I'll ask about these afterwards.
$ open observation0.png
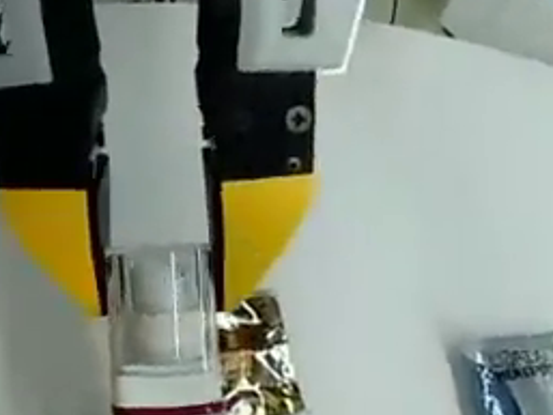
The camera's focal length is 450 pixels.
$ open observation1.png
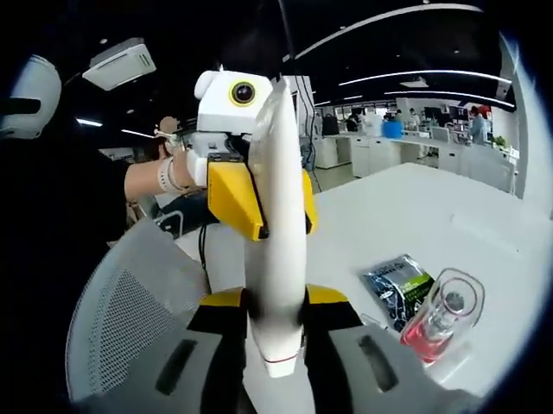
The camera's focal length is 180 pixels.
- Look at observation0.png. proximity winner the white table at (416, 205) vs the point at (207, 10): point at (207, 10)
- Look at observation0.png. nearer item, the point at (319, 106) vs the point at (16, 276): point at (16, 276)
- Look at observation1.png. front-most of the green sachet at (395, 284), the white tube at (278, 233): white tube
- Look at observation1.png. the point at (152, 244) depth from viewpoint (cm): 25.2
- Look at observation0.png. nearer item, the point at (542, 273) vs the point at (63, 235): point at (63, 235)
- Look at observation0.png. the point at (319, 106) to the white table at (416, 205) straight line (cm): 10.5
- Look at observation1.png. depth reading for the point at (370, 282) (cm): 25.0
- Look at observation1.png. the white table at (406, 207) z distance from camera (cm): 43.6
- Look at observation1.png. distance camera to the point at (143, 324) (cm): 14.2
